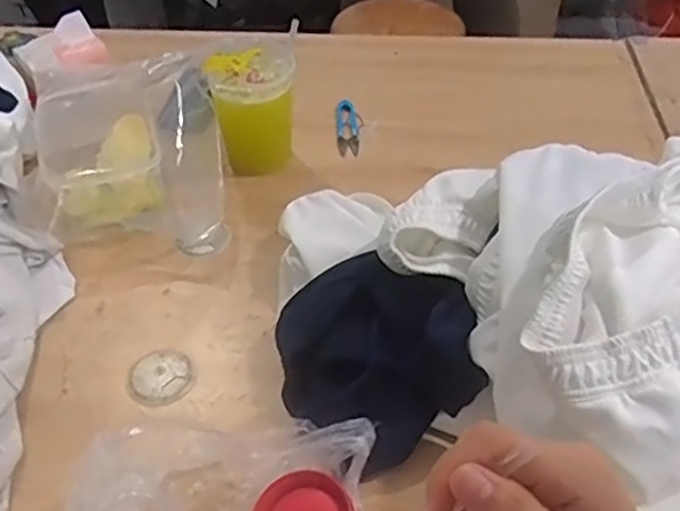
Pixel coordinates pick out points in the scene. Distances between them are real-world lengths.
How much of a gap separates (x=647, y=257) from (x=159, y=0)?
2038mm

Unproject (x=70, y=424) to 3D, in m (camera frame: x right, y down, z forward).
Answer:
(-0.255, 0.159, 0.677)

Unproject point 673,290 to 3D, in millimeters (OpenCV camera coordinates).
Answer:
(265, 28, 568)

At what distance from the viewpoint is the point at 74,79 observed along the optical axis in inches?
38.63

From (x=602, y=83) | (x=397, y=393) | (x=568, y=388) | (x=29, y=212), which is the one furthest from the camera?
(x=602, y=83)

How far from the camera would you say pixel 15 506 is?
62.2 centimetres

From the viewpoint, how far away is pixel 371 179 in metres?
0.913

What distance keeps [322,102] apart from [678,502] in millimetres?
737

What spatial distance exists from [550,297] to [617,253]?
7.4 cm

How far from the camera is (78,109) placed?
3.018ft

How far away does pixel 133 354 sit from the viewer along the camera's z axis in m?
0.734

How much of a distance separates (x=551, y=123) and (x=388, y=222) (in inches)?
18.33

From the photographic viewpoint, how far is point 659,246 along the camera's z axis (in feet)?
1.920

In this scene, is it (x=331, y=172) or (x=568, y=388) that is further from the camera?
(x=331, y=172)

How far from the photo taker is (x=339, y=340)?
66.4cm

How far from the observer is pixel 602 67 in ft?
3.503

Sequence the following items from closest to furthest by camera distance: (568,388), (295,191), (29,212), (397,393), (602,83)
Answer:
(568,388) → (397,393) → (29,212) → (295,191) → (602,83)

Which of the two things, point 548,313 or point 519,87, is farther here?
point 519,87

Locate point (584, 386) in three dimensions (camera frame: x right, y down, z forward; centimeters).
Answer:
(17.5, 9.4, 51.2)

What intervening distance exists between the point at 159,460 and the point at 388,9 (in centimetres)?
114.3

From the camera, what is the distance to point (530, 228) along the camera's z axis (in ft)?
1.951

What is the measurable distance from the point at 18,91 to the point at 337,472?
0.669 meters

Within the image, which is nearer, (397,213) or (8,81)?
(397,213)
